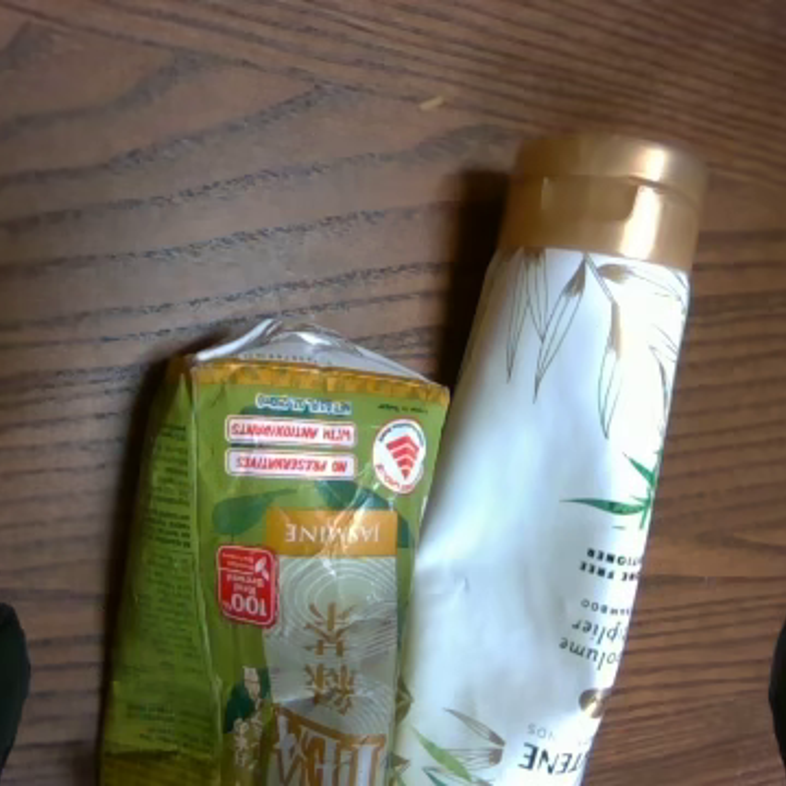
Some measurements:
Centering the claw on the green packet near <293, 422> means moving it 17 mm to the left and 10 mm up.
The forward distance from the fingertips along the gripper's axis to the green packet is 45 mm.
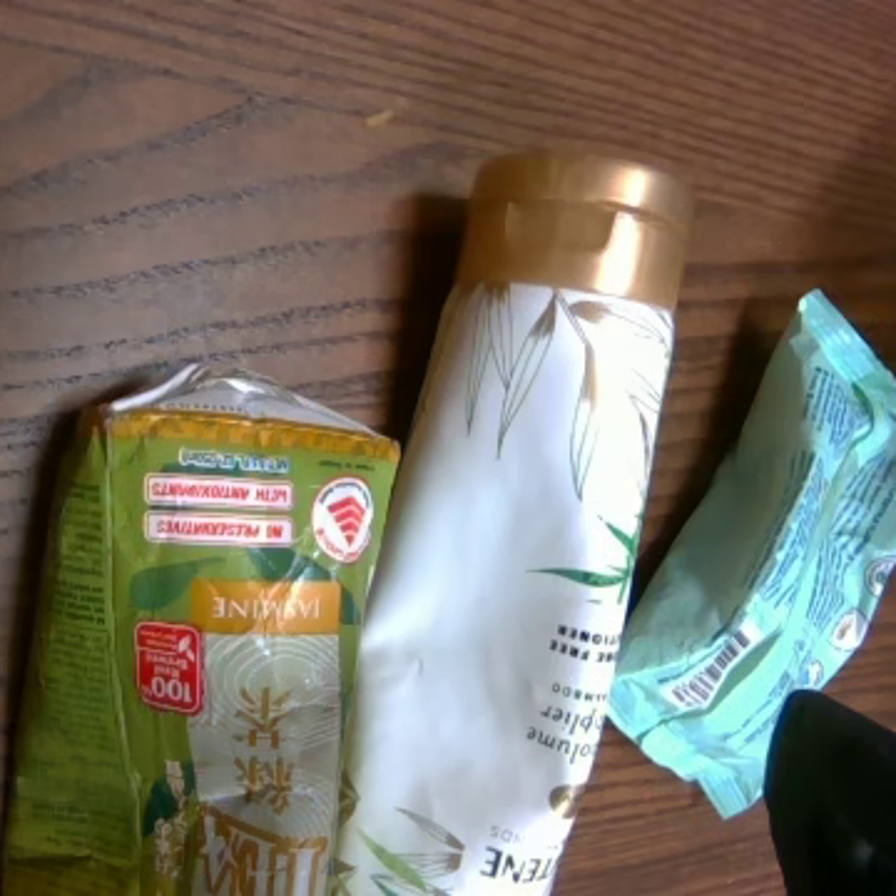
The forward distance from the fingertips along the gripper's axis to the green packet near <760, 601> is 100 mm.
